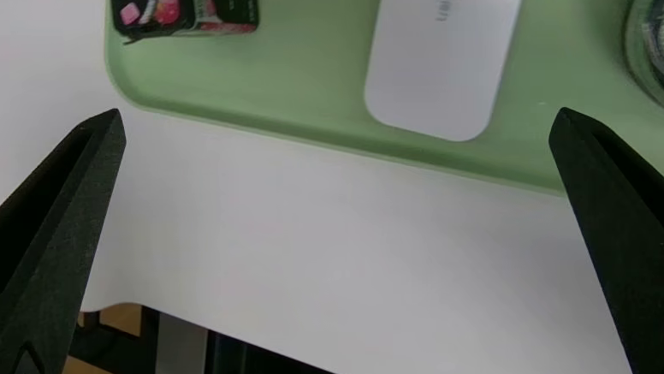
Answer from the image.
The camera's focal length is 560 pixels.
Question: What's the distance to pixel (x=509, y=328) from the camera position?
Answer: About 30.7 cm.

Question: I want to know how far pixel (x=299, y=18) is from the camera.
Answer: About 30.2 cm.

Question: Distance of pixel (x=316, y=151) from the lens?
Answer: About 31.9 cm.

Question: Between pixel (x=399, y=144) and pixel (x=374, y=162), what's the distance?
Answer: About 1.8 cm.

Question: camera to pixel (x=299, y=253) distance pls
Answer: About 33.8 cm.

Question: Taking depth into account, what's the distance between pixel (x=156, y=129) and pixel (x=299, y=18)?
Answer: About 12.2 cm.

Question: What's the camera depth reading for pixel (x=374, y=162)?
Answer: About 30.9 cm.

